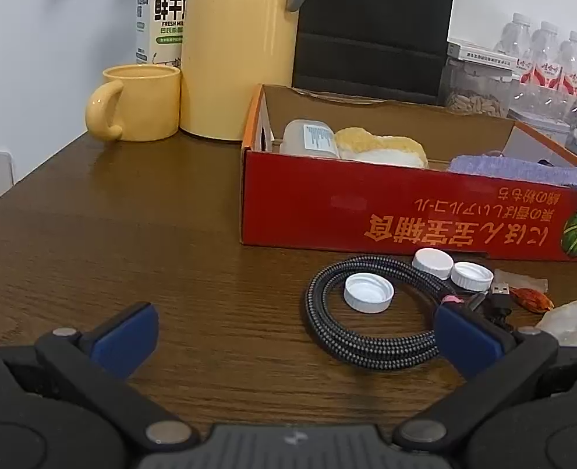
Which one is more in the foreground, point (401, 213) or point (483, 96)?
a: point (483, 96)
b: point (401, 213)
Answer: b
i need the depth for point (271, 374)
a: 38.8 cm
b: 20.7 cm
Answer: b
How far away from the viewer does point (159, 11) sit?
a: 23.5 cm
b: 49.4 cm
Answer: b
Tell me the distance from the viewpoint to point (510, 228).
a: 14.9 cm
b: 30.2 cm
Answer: b
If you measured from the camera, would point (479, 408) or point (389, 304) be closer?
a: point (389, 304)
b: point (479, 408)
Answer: b
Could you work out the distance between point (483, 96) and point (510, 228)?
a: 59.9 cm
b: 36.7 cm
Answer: b
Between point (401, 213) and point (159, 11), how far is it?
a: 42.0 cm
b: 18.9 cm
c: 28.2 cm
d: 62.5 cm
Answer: a
